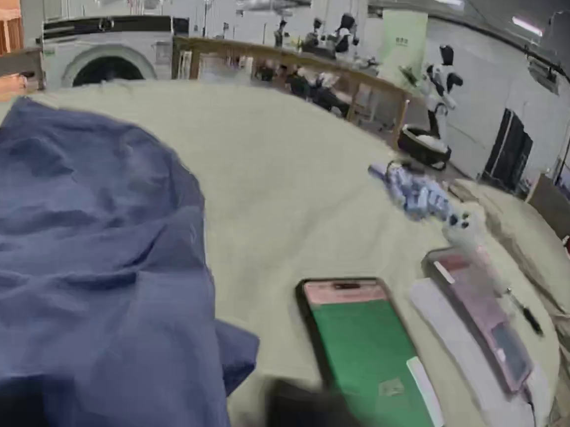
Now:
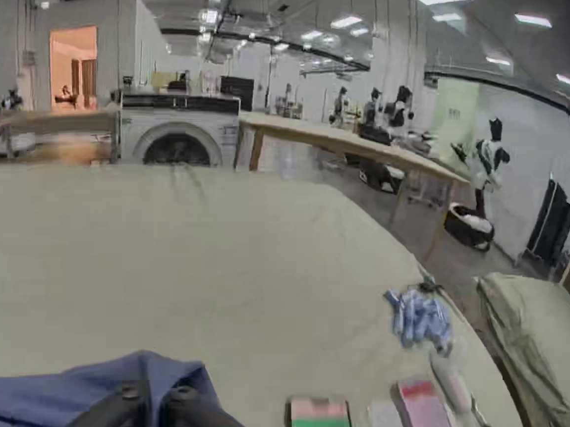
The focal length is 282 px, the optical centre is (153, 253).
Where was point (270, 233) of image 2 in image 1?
[217, 116]
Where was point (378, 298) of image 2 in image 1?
[363, 173]
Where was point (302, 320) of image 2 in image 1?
[280, 187]
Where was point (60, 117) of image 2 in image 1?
out of view
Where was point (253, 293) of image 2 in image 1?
[206, 162]
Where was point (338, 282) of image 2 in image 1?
[311, 155]
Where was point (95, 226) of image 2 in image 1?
hidden
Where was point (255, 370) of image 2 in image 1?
[229, 246]
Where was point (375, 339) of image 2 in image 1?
[378, 210]
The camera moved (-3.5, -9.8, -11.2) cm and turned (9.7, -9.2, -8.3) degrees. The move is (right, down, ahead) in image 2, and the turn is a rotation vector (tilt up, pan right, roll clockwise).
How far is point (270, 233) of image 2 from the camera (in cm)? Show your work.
Same point in image 1: (217, 116)
Lens distortion: too large to triangulate
Estimated depth ≈ 57.9 cm
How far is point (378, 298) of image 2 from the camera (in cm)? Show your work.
Same point in image 1: (363, 173)
Lens distortion: too large to triangulate
Estimated depth ≈ 39.9 cm
